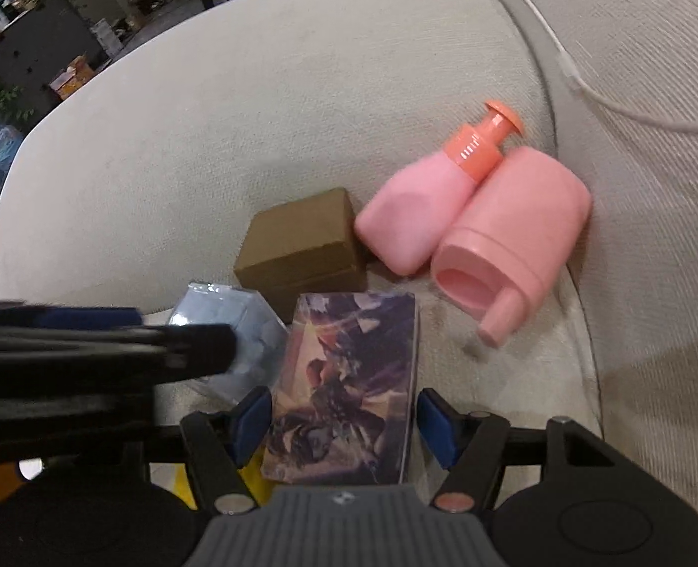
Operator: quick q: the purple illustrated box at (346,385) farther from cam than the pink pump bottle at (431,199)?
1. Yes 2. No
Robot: 2.
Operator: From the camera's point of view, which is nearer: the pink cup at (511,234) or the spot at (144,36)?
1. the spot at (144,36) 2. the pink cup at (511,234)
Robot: 2.
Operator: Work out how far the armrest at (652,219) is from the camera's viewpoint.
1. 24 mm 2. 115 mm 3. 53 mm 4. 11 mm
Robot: 2.
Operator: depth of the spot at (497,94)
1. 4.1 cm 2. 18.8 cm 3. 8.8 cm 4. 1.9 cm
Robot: 2.
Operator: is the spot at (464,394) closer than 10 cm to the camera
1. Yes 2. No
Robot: 2.
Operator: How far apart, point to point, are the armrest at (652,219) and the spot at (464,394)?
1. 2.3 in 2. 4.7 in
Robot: 2.
